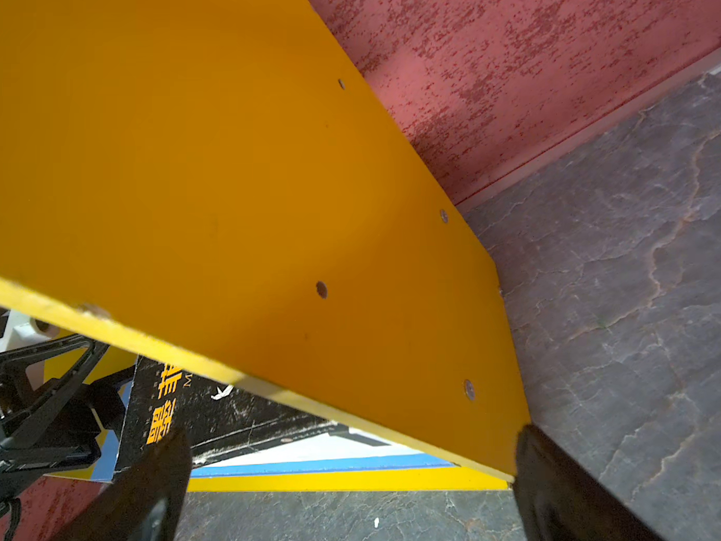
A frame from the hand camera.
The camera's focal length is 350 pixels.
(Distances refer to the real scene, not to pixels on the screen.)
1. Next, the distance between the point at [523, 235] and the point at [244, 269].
364 mm.
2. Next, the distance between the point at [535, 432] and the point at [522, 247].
328 mm.
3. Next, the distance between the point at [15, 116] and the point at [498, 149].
453 mm.
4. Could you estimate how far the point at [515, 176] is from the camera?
434 mm.
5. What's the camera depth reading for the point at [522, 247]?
388 mm.
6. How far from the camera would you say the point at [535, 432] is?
94 mm.
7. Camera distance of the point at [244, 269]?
101 mm.
